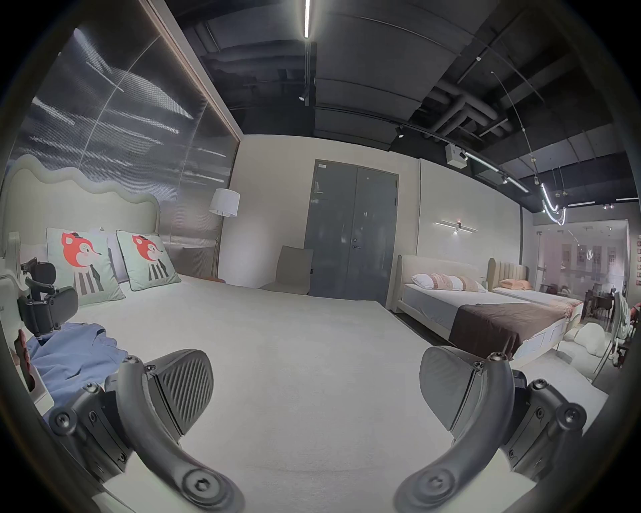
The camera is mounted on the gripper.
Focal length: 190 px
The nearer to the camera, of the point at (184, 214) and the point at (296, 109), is the point at (184, 214).
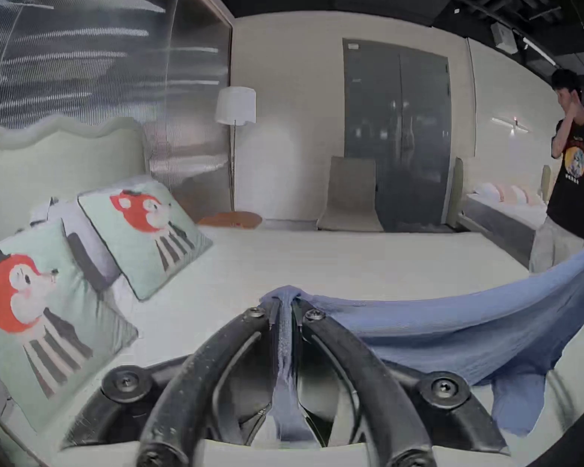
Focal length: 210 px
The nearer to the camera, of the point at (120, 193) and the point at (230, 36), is the point at (120, 193).
